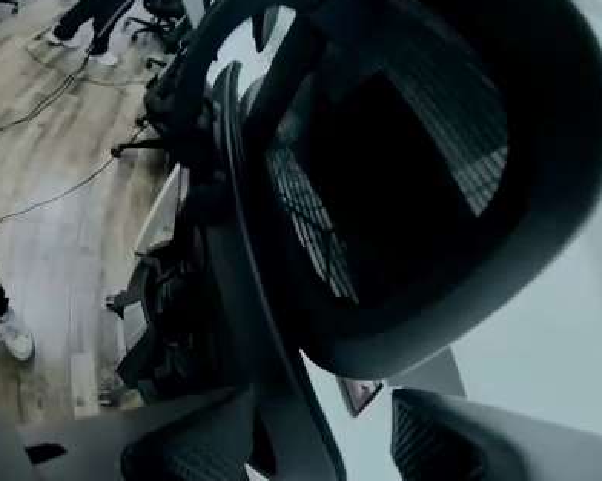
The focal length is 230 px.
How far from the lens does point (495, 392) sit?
18.97 inches

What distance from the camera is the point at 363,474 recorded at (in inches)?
14.59

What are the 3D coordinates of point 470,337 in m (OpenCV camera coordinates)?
(0.550, 0.296, 0.597)

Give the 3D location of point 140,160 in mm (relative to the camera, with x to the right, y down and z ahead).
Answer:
(-1012, -534, 1321)

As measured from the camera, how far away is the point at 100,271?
2.814 ft

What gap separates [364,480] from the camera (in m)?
0.362

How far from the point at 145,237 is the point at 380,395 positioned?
1147mm

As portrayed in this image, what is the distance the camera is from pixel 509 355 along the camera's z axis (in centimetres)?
50.0

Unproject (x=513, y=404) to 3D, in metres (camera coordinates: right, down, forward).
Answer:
(0.647, 0.470, 0.428)

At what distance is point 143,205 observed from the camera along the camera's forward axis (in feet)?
3.936

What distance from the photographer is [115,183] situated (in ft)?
3.675

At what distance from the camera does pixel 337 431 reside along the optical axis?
40.3 centimetres

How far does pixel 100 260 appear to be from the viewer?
0.879m
